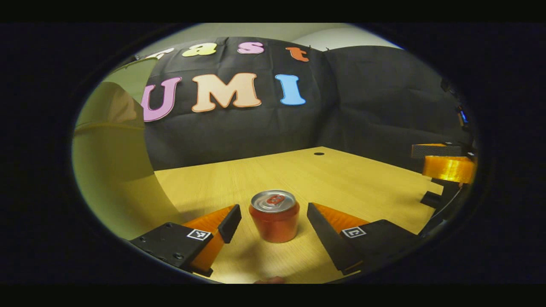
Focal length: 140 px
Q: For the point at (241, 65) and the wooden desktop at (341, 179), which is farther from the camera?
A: point at (241, 65)
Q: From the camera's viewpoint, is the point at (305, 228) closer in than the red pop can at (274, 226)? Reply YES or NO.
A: NO
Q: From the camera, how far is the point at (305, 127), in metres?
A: 0.849
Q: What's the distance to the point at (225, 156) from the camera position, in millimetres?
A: 738
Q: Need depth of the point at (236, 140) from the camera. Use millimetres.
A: 739
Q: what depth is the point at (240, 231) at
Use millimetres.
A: 213
